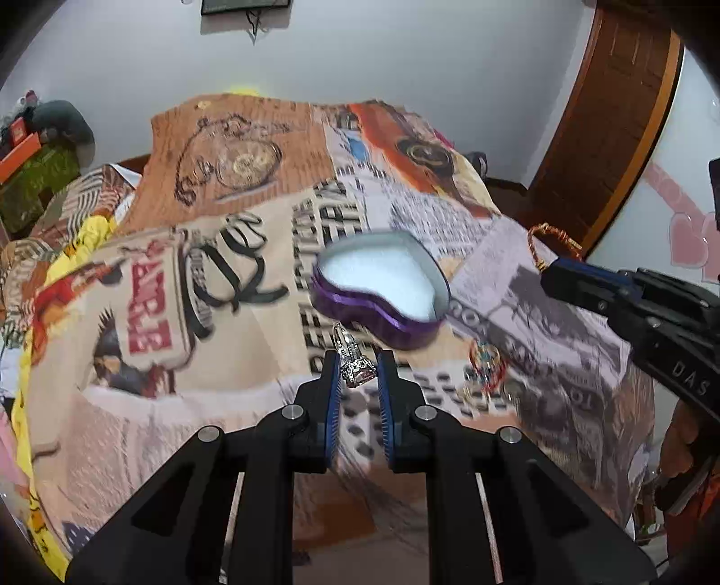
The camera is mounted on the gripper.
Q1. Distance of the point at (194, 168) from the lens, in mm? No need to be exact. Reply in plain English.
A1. It's 399 mm away.

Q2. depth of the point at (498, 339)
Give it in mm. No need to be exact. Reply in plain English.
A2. Roughly 204 mm.

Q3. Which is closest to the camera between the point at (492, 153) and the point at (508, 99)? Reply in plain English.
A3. It looks like the point at (508, 99) is nearer.

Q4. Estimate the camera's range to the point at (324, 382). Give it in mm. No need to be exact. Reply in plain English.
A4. The point at (324, 382) sits about 95 mm away.

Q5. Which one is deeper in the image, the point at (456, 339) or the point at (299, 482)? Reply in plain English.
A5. It's the point at (456, 339).

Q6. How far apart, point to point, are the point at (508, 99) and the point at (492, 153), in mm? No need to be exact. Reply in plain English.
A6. I get 434 mm.

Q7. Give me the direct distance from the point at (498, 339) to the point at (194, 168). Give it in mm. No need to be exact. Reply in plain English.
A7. Straight line: 525 mm.

